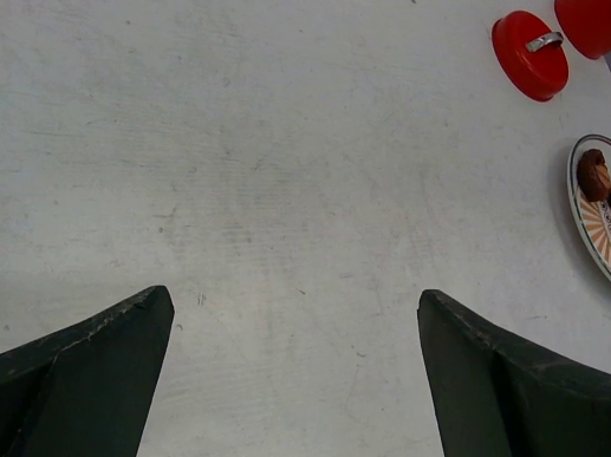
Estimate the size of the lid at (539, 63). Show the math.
True span ≈ 10.3 cm
Opposite edges: (508, 15), (559, 92)
Apparent span = sqrt((559 - 508)^2 + (92 - 15)^2) = 92 px
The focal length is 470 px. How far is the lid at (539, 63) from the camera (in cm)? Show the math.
Distance from the camera = focal length * true span / apparent span = 470 * 10.3 / 92 = 52.6 cm
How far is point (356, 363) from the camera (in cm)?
30.1
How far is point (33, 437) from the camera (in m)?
0.078
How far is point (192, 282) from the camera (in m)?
0.262
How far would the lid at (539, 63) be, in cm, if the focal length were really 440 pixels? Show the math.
Distance from the camera = focal length * true span / apparent span = 440 * 10.3 / 92 = 49.3 cm
